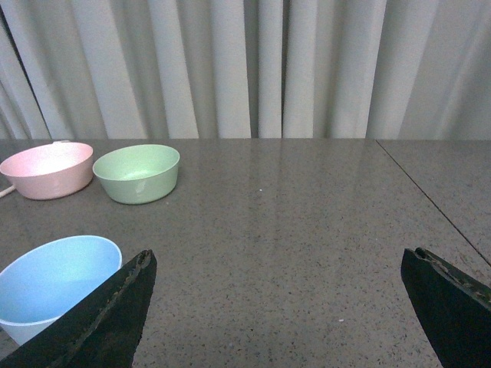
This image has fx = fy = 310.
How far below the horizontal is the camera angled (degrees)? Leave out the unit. 29
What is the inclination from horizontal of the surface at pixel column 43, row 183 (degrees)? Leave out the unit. 77
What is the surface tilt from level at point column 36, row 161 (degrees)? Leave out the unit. 64
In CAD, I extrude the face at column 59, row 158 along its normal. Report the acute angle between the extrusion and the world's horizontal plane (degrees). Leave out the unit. 29
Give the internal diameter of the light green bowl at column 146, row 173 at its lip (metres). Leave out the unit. 0.11
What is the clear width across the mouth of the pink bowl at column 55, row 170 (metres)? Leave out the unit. 0.11
